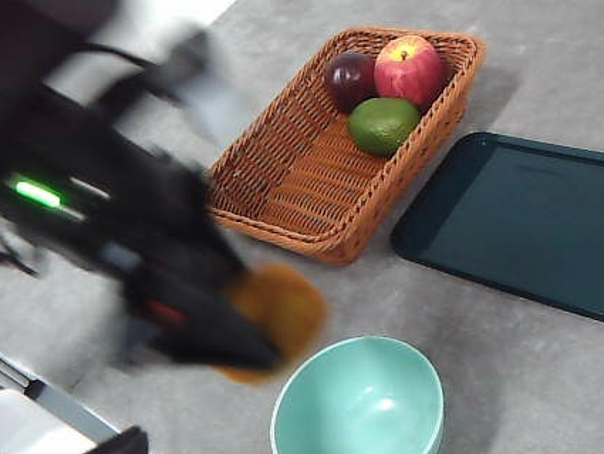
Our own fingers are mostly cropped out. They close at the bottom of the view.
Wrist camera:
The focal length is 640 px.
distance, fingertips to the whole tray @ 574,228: 441 millimeters
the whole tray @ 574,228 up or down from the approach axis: down
